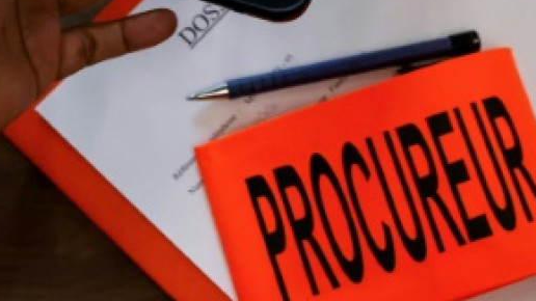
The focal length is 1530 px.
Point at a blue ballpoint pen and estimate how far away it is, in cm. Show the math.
Position in the image: (345, 66)
Edge pixels: (192, 98), (479, 40)
Size in the image = √((479 - 192)² + (98 - 40)²) = 293 px
Actual size ≈ 13.9 cm
Distance = focal length × actual size / size in the image = 1530 × 13.9 / 293 = 72.6 cm
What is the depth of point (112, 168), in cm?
71.4
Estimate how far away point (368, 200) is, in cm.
70.8
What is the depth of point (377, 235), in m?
0.703
